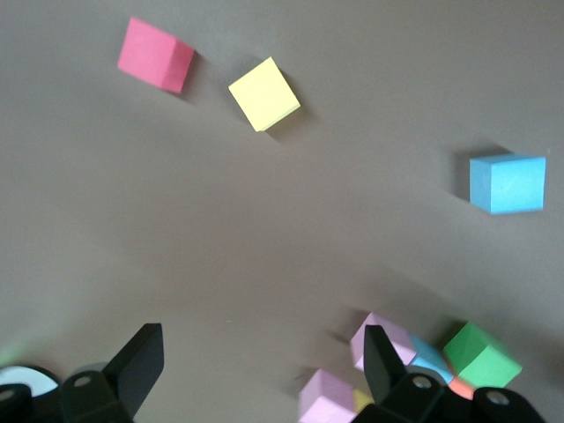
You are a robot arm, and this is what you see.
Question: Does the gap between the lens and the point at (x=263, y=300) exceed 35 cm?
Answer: yes

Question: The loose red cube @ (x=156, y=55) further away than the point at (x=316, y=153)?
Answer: no

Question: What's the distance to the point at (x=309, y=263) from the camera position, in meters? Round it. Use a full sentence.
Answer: Seen from the camera, the point at (x=309, y=263) lies at a depth of 0.51 m.

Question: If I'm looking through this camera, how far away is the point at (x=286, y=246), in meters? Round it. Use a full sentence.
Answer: Seen from the camera, the point at (x=286, y=246) lies at a depth of 0.51 m.

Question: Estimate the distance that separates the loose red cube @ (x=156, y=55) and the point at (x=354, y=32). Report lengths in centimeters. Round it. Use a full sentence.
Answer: A string stretched from the loose red cube @ (x=156, y=55) to the point at (x=354, y=32) would measure 24 cm.

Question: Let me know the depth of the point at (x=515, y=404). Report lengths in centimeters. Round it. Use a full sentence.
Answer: From the viewpoint of this photo, the point at (x=515, y=404) is 9 cm away.

